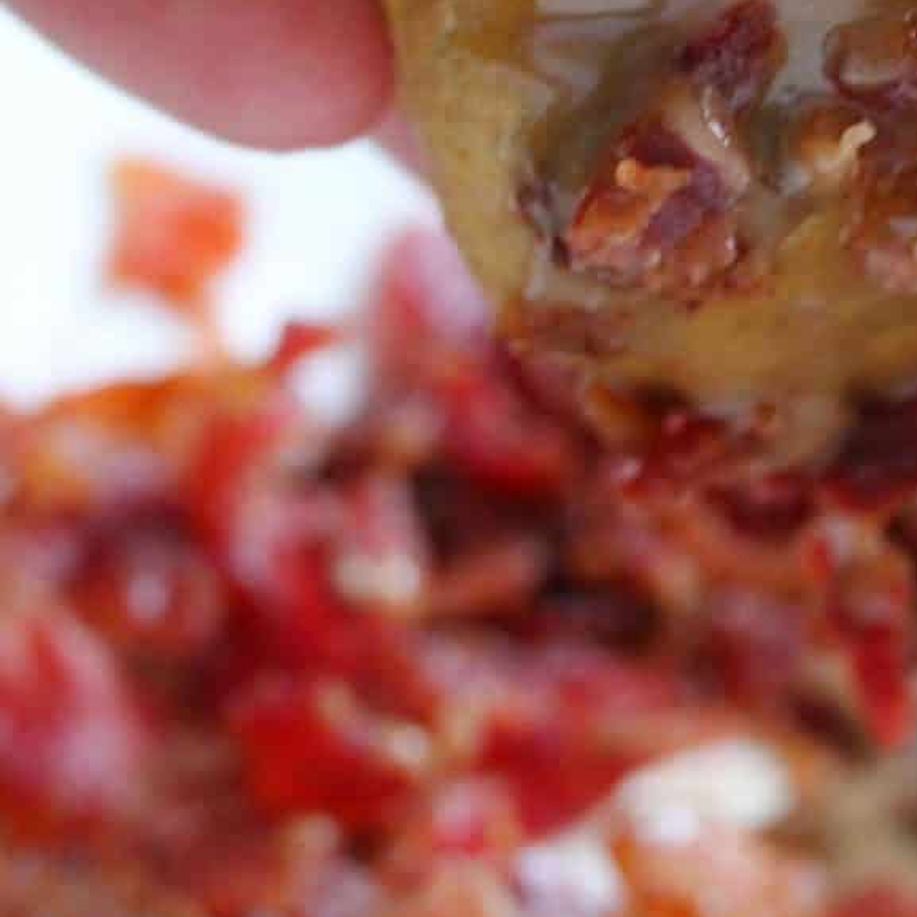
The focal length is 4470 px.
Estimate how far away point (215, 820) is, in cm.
23.6
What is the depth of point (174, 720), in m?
0.244
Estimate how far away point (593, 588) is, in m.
0.255
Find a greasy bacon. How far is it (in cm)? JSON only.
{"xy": [680, 172], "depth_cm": 17.3}
